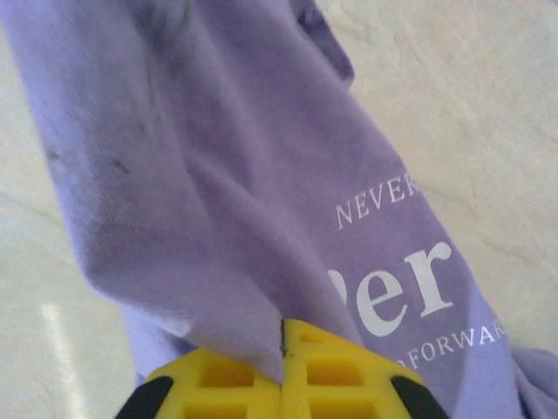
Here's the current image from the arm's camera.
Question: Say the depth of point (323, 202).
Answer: 6.2 inches

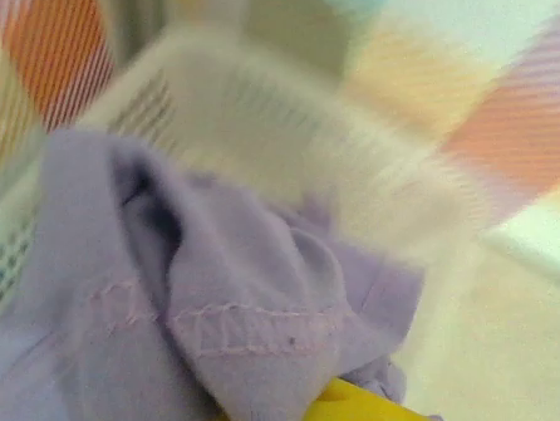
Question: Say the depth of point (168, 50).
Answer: 13.8 inches

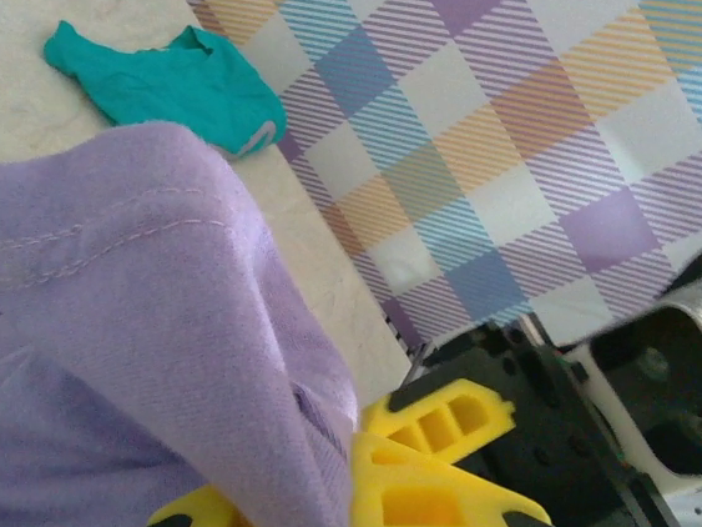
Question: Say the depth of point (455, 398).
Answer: 5.7 inches

